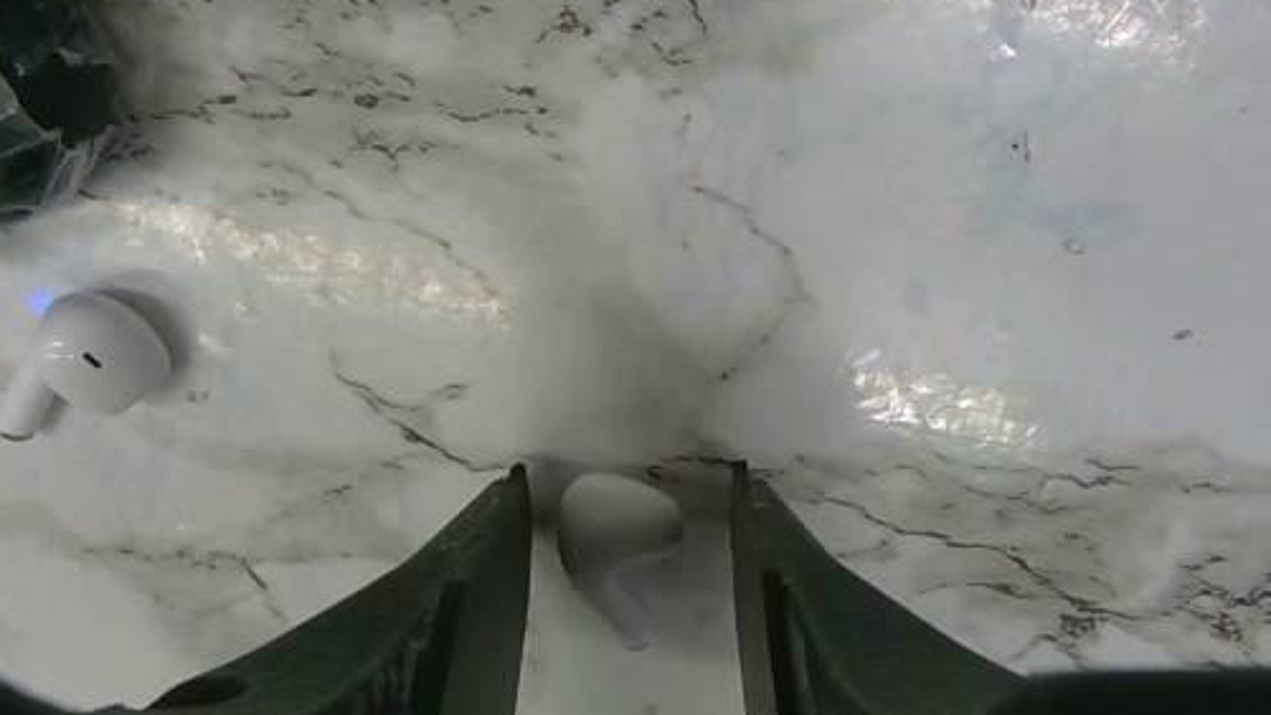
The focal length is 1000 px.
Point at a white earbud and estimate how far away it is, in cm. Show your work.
Pixel: (95, 356)
Edge pixels: (57, 299), (88, 409)
Apparent span = sqrt((88 - 57)^2 + (409 - 299)^2) = 114 px
True span: about 1.6 cm
Distance from the camera = focal length * true span / apparent span = 1000 * 1.6 / 114 = 14.0 cm
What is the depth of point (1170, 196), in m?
0.134
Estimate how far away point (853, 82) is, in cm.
13.1
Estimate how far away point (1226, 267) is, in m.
0.137
